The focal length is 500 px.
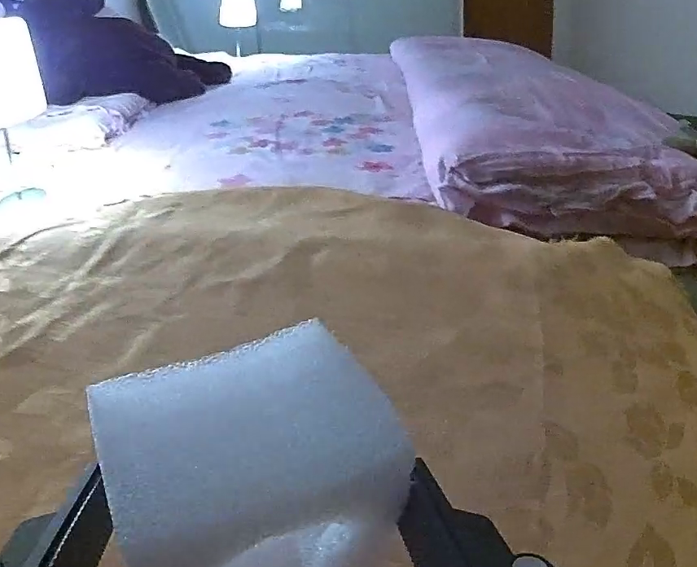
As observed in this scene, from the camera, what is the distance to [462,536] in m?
0.078

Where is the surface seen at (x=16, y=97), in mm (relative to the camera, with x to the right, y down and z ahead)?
(-531, -335, 667)

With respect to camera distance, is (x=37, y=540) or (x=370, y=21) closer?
(x=37, y=540)

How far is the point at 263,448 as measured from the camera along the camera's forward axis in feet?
0.292

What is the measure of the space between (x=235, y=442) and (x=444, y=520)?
0.042 m

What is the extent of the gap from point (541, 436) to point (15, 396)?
0.248 m

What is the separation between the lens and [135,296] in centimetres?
27.3

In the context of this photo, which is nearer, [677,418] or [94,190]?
[677,418]

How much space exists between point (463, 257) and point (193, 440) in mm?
262

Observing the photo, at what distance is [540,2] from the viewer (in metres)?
3.302

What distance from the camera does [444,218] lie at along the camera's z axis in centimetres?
39.2

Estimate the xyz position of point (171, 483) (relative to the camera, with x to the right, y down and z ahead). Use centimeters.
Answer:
(-3.1, 3.5, 8.0)

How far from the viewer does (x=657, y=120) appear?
103.9cm

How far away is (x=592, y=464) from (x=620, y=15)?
11.624 feet

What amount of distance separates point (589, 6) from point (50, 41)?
11.508 feet

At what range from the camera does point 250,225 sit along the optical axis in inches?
13.99

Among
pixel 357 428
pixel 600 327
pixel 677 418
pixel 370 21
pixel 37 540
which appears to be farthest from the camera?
pixel 370 21

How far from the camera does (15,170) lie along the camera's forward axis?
907mm

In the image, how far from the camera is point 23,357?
8.83 inches

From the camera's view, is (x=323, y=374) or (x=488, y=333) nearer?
(x=323, y=374)

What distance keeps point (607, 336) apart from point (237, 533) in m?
0.254

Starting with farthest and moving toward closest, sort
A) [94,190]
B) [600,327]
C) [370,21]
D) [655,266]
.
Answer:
[370,21]
[94,190]
[655,266]
[600,327]

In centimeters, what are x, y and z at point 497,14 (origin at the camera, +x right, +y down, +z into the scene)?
(116.5, -198.2, 321.9)
